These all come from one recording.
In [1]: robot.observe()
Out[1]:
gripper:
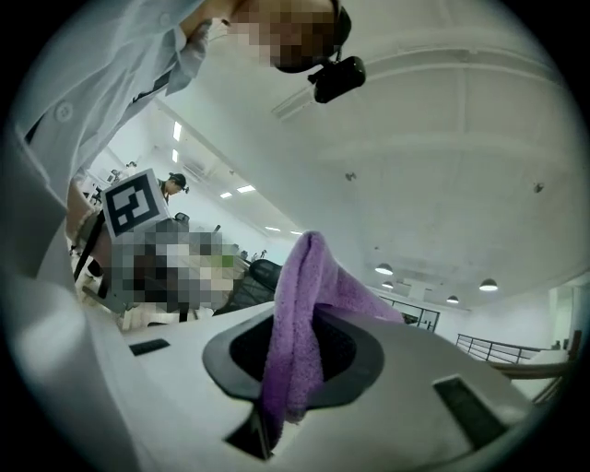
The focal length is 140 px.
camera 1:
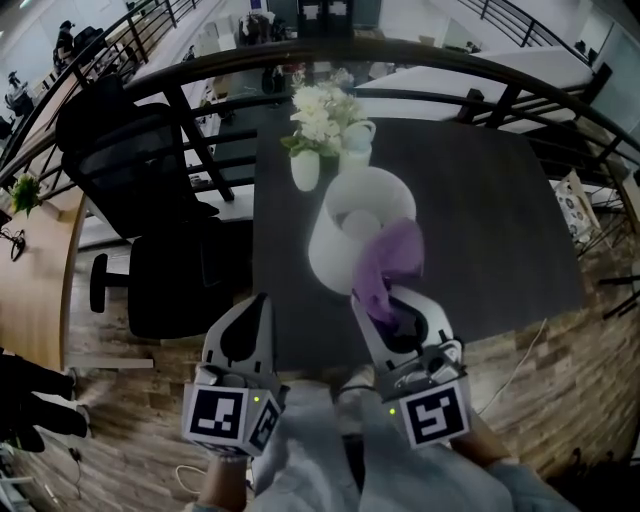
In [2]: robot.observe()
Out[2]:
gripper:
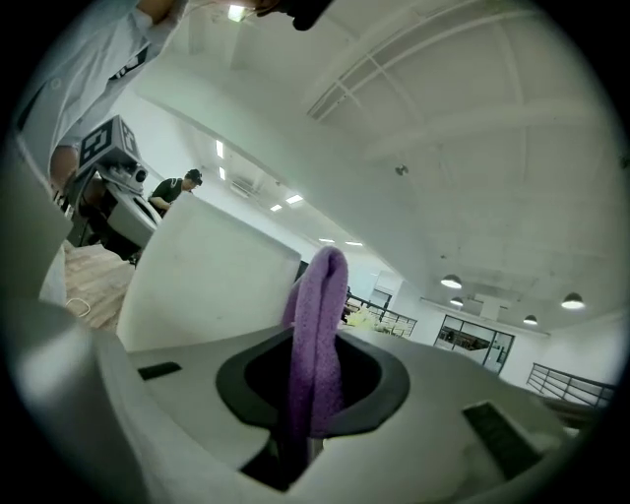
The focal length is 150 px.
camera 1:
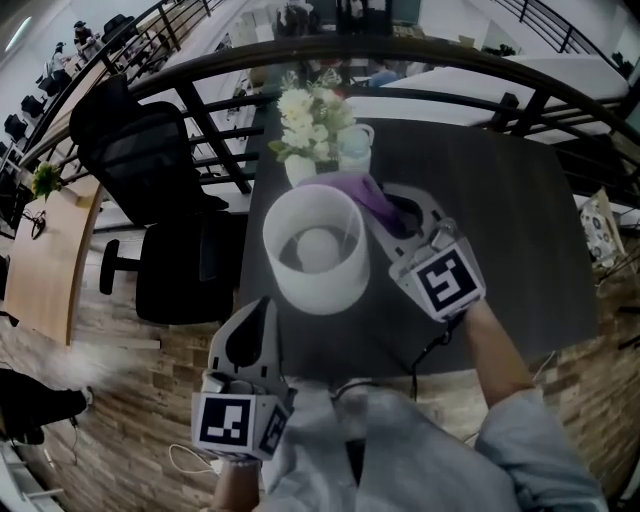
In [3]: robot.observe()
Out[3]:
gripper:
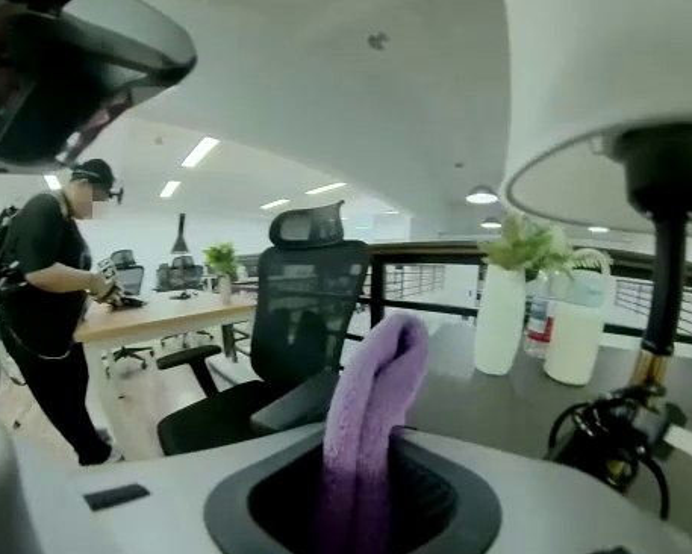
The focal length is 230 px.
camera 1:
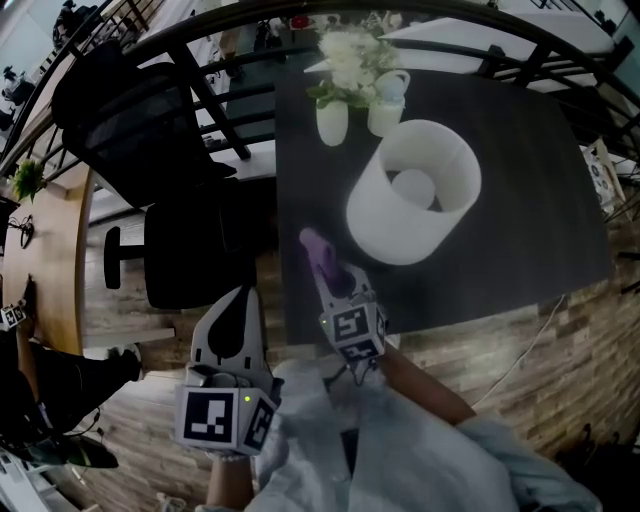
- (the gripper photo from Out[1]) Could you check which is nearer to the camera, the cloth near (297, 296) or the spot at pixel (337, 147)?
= cloth near (297, 296)
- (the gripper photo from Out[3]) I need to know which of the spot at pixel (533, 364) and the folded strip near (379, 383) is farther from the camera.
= spot at pixel (533, 364)
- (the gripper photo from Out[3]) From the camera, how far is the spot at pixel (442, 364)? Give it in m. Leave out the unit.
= 0.37
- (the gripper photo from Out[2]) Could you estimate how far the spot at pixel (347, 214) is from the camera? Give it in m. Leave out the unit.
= 2.75
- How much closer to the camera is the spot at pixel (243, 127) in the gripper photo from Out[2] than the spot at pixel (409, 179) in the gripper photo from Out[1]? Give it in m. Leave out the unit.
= 0.41
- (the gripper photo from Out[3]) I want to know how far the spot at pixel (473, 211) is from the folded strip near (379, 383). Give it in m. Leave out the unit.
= 6.60
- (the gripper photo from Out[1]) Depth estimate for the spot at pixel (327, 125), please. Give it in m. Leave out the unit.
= 1.95
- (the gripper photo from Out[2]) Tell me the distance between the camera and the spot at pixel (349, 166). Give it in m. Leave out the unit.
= 2.44
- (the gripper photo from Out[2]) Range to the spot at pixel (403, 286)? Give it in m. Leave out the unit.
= 4.69
